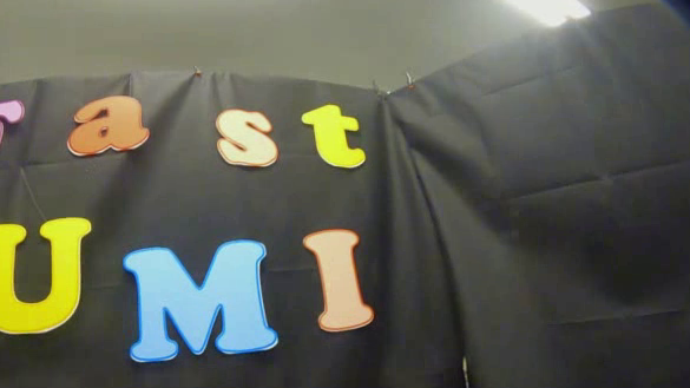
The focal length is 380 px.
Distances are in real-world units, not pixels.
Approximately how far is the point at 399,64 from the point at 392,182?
74.3cm

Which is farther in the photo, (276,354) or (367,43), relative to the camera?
(367,43)

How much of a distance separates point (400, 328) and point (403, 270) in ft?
0.60

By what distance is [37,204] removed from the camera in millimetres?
691

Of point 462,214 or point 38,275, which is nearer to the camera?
point 38,275

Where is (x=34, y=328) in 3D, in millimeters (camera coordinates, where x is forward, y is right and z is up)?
(554, -647, -297)

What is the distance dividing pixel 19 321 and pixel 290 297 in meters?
0.65

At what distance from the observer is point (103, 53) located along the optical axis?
122.8 cm

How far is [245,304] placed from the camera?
82.0 cm

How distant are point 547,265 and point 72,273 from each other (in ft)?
3.55

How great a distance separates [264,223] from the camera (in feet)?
3.12

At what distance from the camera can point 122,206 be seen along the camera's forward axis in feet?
2.60

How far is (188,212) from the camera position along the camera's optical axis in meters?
0.87

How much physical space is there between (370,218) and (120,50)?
1.21 meters

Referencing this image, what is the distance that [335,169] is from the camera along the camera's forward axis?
114.9cm

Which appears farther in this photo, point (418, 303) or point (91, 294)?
point (418, 303)

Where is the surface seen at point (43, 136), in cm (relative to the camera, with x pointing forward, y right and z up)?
(78.1, -76.7, 24.1)

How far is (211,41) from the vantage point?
1367mm

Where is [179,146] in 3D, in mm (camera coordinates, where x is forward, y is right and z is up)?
(950, -426, 161)

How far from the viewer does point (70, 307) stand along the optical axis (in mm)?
620

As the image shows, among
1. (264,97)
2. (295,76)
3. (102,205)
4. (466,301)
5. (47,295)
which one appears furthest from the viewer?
(295,76)

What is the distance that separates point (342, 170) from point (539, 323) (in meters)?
0.73

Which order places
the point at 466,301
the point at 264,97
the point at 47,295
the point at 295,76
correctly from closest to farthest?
the point at 47,295 < the point at 466,301 < the point at 264,97 < the point at 295,76
